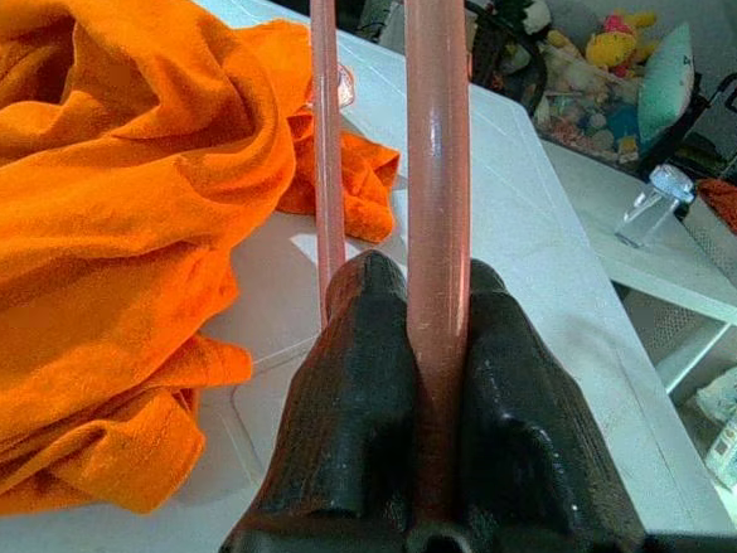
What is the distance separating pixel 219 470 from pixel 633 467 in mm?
192

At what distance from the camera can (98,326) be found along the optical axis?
129 millimetres

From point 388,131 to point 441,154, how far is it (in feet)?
1.359

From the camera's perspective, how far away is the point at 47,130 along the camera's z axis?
0.156m

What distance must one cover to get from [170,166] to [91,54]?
57 mm

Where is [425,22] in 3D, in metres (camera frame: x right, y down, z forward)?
(0.008, -0.036, 0.071)

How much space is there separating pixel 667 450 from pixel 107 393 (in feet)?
0.865

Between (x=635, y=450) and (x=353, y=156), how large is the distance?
225 mm

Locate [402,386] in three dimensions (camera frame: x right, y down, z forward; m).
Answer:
(0.004, 0.013, 0.060)

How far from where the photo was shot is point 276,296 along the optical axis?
23.6 cm

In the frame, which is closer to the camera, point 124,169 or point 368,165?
point 124,169

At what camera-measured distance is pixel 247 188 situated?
0.489 feet

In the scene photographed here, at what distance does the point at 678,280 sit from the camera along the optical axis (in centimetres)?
111.9

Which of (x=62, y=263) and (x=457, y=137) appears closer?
(x=457, y=137)

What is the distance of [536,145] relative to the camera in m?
0.613

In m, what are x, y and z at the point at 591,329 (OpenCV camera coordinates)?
(0.143, 0.034, 0.328)

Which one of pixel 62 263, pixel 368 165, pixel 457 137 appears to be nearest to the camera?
pixel 457 137

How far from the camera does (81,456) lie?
12.5cm

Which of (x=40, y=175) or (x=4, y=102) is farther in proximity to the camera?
(x=4, y=102)

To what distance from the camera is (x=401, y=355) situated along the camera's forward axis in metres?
0.064

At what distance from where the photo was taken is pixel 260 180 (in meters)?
0.150

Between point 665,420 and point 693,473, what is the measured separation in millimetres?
32

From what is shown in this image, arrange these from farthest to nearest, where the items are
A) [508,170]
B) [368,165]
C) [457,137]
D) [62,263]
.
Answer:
1. [508,170]
2. [368,165]
3. [62,263]
4. [457,137]
